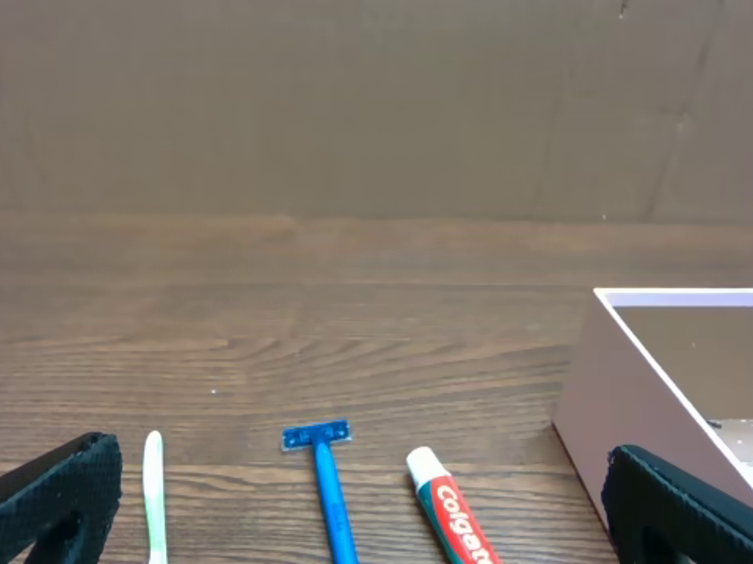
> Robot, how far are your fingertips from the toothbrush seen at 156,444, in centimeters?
24.6 cm
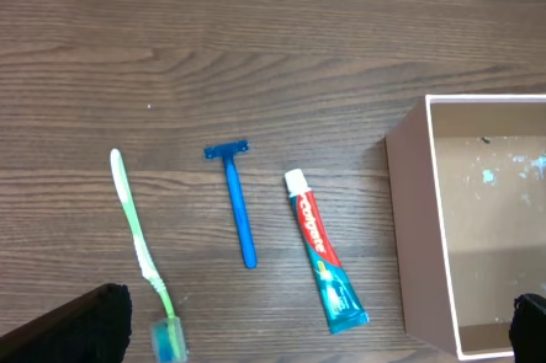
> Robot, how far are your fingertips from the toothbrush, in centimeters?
27.5 cm
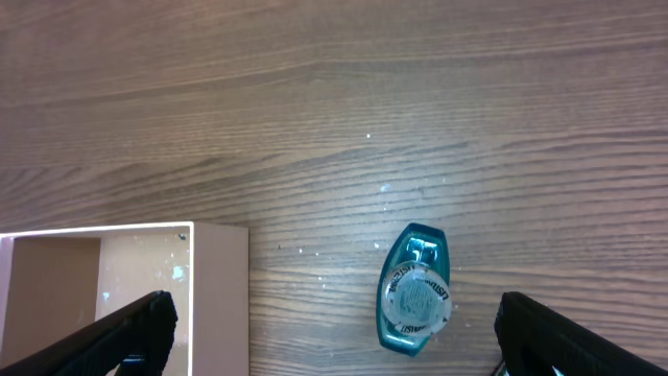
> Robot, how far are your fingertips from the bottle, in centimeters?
9.5 cm
